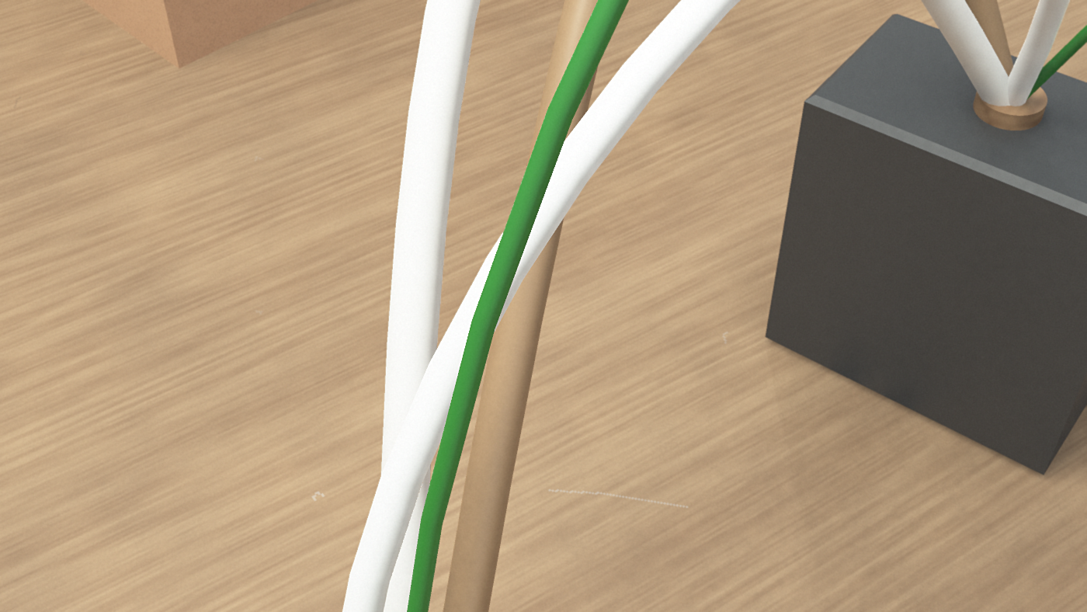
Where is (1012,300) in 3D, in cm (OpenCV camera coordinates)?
(12.9, -0.2, 37.2)

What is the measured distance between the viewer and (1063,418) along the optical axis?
15.19 inches

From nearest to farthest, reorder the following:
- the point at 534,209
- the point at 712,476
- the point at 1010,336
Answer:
the point at 534,209 < the point at 1010,336 < the point at 712,476

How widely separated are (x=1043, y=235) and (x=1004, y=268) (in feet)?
0.056

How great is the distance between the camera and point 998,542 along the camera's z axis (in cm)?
38.9

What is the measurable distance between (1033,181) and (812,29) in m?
0.241

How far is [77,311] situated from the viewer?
0.455 m

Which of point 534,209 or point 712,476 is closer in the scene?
point 534,209

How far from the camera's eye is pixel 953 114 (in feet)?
1.212

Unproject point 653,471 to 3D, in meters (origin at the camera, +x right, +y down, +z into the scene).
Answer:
(0.033, 0.050, 0.407)

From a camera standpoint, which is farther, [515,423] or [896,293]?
[896,293]

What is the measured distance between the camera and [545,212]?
0.205 m

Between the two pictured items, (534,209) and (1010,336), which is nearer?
(534,209)

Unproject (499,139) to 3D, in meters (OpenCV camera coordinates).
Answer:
(-0.017, -0.064, 0.521)

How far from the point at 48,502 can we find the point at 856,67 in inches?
10.51

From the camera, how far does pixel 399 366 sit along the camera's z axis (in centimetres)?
23.4

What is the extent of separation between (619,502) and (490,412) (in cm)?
16.9

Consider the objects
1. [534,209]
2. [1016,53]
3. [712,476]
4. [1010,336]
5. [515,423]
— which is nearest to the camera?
[534,209]

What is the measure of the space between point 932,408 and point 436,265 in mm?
232

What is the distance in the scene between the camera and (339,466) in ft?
1.340

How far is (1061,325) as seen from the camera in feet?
1.205

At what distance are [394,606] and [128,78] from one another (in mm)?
368

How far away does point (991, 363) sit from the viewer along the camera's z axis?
0.390 metres
